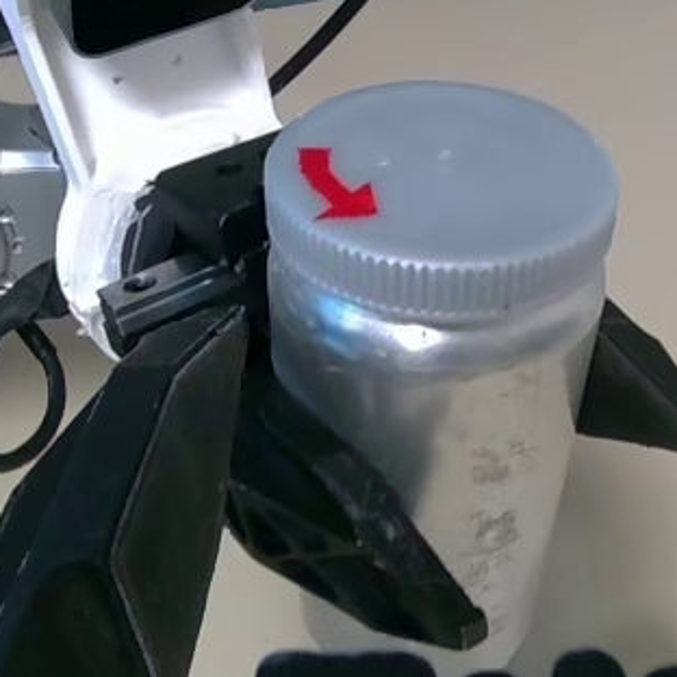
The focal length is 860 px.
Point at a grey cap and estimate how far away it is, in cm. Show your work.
Position in the image: (450, 200)
Edges: (267, 199), (617, 199)
Apparent span = 617 − 267 = 350 px
Physical span ≈ 5.4 cm
Distance = focal length × physical span / apparent span = 860 × 5.4 / 350 = 13.3 cm
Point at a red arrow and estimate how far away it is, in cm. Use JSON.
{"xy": [343, 200], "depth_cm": 12.9}
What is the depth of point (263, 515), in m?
0.15
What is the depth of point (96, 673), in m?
0.08
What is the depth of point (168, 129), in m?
0.20
